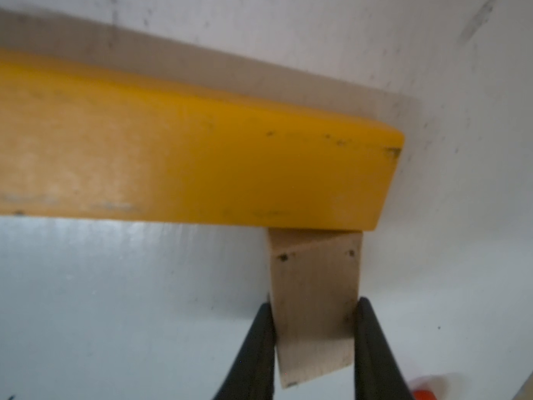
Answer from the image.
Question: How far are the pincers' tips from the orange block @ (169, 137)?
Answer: I estimate 0.076 metres.

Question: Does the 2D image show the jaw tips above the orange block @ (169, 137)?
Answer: No.

